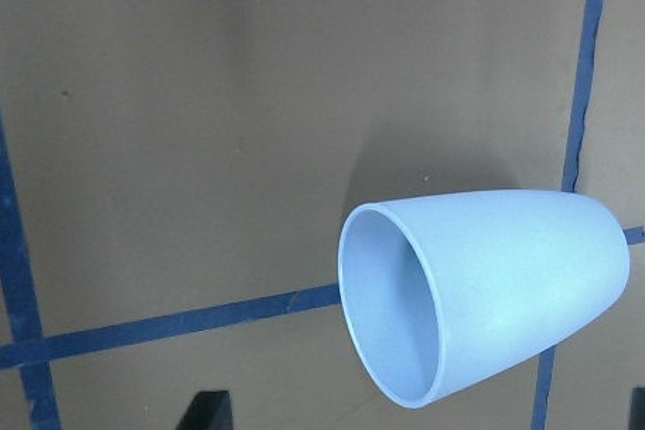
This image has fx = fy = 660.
Input: Let's figure out how wide the cup is.
Output: 68 millimeters
Input: How much length does the cup have?
Output: 118 millimeters
Input: For this image, determine the depth of the cup.
Output: 222 millimeters
